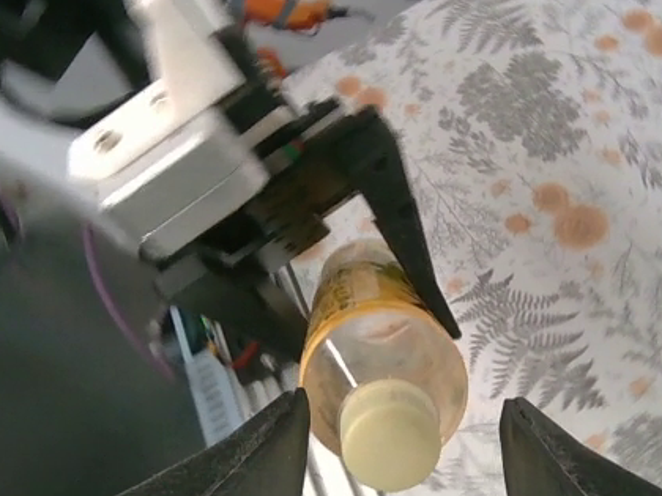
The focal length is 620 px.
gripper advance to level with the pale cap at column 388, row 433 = 1 cm.
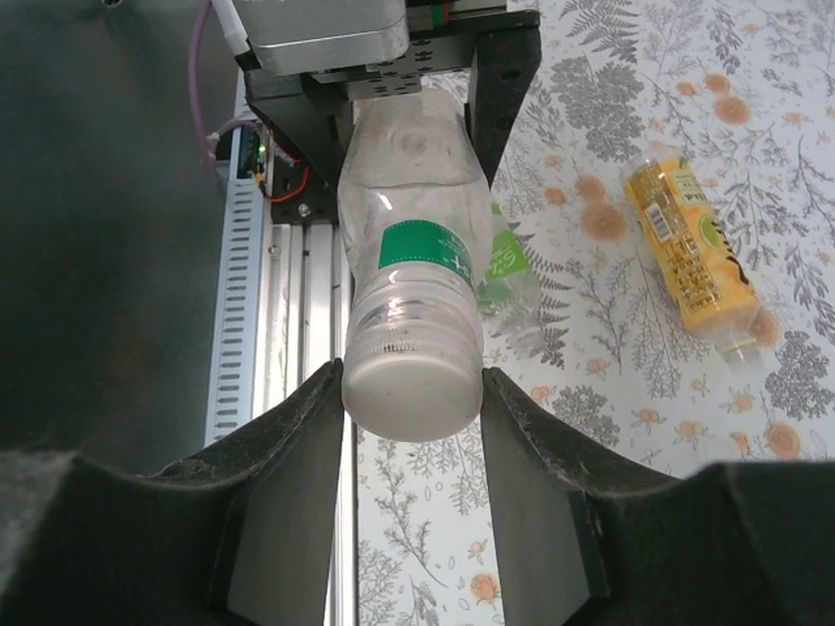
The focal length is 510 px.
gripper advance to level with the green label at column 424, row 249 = 4 cm.
